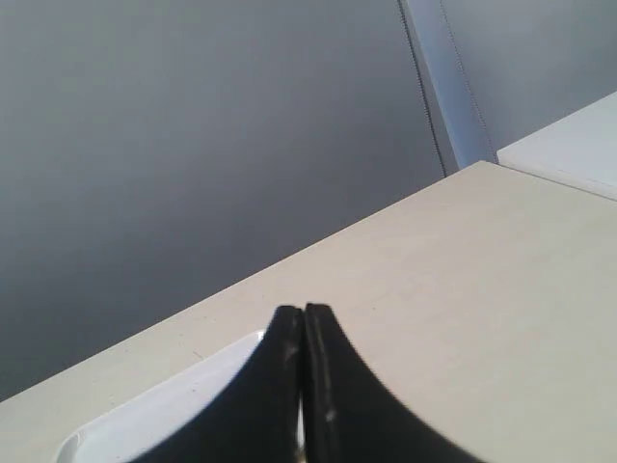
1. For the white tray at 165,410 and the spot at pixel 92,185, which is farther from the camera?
spot at pixel 92,185
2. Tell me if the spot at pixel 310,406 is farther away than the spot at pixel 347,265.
Nope.
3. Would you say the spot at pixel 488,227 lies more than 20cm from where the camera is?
Yep.
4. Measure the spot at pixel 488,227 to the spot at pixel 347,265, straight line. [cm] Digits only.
17.7
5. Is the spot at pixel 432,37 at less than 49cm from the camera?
Nope.
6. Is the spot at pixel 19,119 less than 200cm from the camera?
Yep.
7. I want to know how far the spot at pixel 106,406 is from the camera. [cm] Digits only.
56.1
